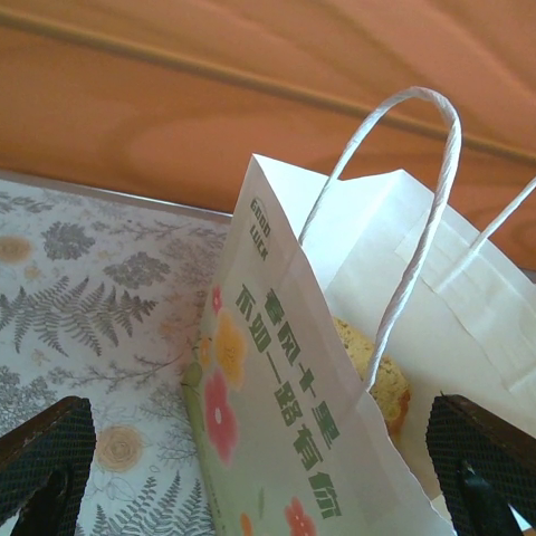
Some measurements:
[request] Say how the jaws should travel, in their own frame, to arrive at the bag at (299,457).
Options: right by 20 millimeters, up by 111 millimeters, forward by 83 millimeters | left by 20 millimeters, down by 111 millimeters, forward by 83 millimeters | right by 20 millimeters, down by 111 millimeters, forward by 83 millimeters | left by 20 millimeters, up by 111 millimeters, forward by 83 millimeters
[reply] right by 20 millimeters, down by 111 millimeters, forward by 83 millimeters
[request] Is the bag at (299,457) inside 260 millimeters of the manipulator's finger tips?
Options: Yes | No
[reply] Yes
